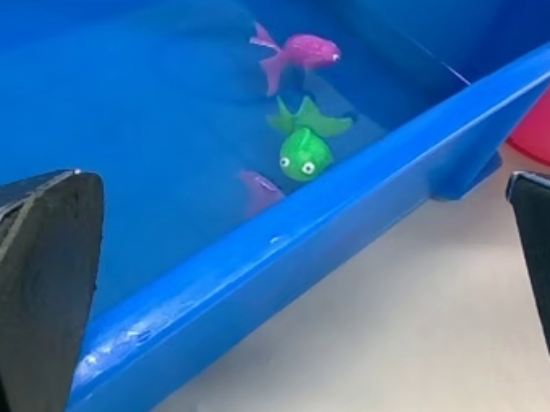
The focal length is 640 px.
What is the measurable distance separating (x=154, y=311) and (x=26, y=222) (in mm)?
49

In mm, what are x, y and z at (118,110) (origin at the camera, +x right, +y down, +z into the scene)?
(-57, -35, 231)

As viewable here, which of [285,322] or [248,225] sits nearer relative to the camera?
[248,225]

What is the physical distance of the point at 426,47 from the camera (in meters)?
0.27

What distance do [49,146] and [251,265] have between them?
0.378ft

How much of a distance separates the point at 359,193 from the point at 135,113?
0.12m

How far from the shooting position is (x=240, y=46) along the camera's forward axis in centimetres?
26.9

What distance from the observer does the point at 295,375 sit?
0.20 m

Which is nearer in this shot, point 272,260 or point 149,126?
point 272,260

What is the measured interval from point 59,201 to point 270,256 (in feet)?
0.19

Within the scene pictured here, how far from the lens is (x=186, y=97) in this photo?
243 mm

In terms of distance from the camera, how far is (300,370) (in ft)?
0.65

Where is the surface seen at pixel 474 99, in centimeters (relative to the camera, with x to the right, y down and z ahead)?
(5.7, -3.1, 18.0)

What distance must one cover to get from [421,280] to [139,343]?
0.468ft

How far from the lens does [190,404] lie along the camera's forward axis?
18.2 cm

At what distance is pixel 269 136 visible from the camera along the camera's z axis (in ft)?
0.79

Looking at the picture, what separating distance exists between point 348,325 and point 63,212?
0.478 ft

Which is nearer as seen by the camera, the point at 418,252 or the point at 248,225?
the point at 248,225

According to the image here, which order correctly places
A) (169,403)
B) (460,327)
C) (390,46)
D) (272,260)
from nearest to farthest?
1. (272,260)
2. (169,403)
3. (460,327)
4. (390,46)

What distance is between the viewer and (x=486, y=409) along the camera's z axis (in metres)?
0.21

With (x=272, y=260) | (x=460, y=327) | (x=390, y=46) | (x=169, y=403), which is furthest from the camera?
(x=390, y=46)

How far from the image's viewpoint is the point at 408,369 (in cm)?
20.8

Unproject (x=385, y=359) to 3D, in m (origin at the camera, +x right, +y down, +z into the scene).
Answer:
(0.036, 0.051, 0.208)
